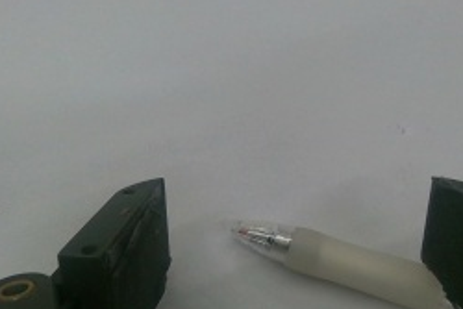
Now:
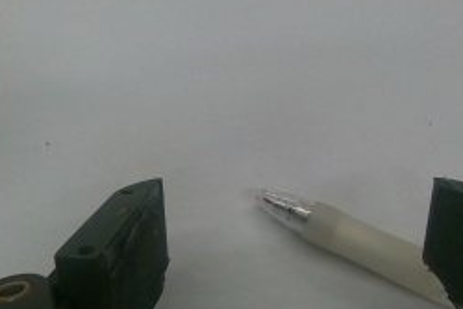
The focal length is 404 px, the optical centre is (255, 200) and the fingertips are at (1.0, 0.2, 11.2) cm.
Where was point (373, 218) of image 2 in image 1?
[358, 234]
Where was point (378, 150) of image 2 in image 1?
[356, 161]
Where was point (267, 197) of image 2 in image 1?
[243, 229]
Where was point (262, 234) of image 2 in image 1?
[242, 266]
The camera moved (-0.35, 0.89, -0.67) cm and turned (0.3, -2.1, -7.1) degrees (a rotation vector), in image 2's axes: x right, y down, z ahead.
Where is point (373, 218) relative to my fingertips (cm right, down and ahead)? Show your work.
Match in image 1: (358, 234)
Lens distortion: small
With the camera's turn undone = (358, 234) rotated by (-0.3, 2.1, 7.1) degrees = (369, 250)
Parallax in y = 250 − 218 = 32 px
Pixels from centre = 250 − 200 = 50 px
Depth = (focal length × move down − pixels from centre × move ahead) / parallax = (404 × 0.89 − 50 × (-0.67)) / 32 = (359.56 − (-33.5)) / 32 = 393.06 / 32 = 12.3 cm
Right of the camera = (x − centre x) × depth / focal length = (373 − 255) × 12.3 / 404 = 3.6 cm
Down from the camera = (y − centre y) × depth / focal length = (218 − 200) × 12.3 / 404 = 0.5 cm
Offset = (right, down, depth) − fingertips = (3.6, 0.5, 12.3) − (1.0, 0.2, 11.2) = (2.6, 0.3, 1.1) cm
Between the fingers? maybe
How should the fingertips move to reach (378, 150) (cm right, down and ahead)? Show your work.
Match in image 1: (356, 161)
Lens distortion: small
With the camera's turn undone = (356, 161) rotated by (-0.3, 2.1, 7.1) degrees = (376, 177)
Parallax in y = 177 − 150 = 27 px
Pixels from centre = 177 − 200 = -23 px
Depth = (focal length × move down − pixels from centre × move ahead) / parallax = (404 × 0.89 − (-23) × (-0.67)) / 27 = (359.56 − 15.41) / 27 = 344.15 / 27 = 12.7 cm
Right of the camera = (x − centre x) × depth / focal length = (378 − 255) × 12.7 / 404 = 3.9 cm
Down from the camera = (y − centre y) × depth / focal length = (150 − 200) × 12.7 / 404 = -1.6 cm
Offset = (right, down, depth) − fingertips = (3.9, -1.6, 12.7) − (1.0, 0.2, 11.2) = (2.9, -1.8, 1.5) cm
Between the fingers? no
